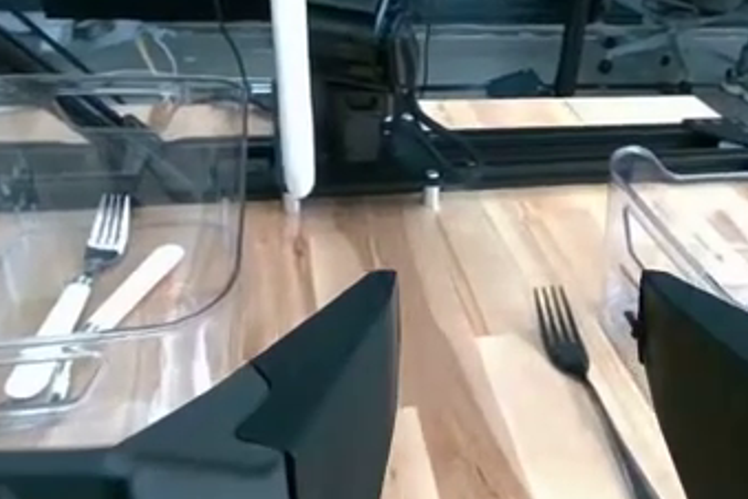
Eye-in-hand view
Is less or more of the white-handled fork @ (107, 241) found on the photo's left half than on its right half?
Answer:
more
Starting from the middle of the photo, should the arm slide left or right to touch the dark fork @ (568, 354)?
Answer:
right
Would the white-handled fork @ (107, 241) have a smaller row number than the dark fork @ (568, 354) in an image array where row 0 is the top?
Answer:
yes
